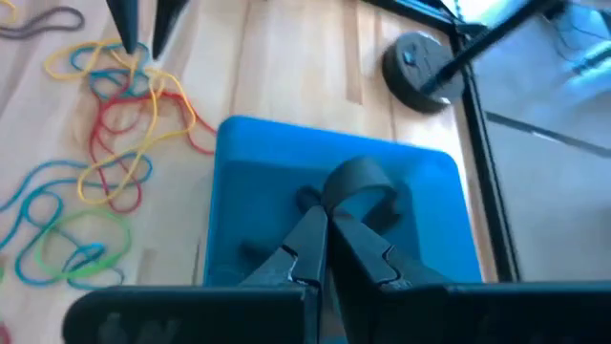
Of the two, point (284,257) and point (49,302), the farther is point (49,302).
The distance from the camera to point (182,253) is 27 cm.
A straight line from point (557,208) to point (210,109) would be 221 cm long.
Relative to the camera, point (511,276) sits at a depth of 37 cm.
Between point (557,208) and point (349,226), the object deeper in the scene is point (557,208).
